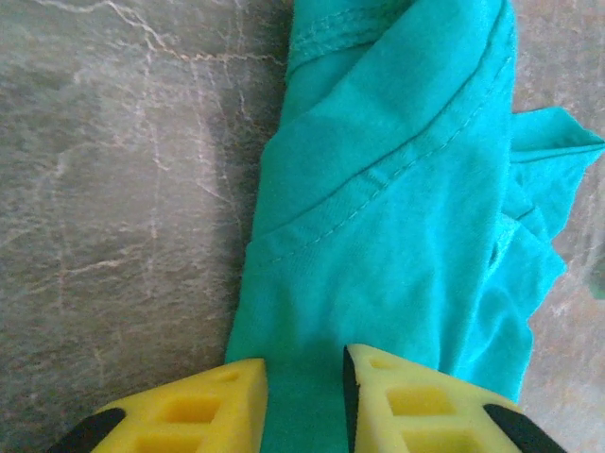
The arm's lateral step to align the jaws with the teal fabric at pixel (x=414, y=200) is 3 cm right.
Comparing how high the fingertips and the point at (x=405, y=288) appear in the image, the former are lower.
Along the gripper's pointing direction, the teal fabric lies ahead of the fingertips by 2 cm.
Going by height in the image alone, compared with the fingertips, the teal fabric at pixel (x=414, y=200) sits higher.
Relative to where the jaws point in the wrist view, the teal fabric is 4 cm up.
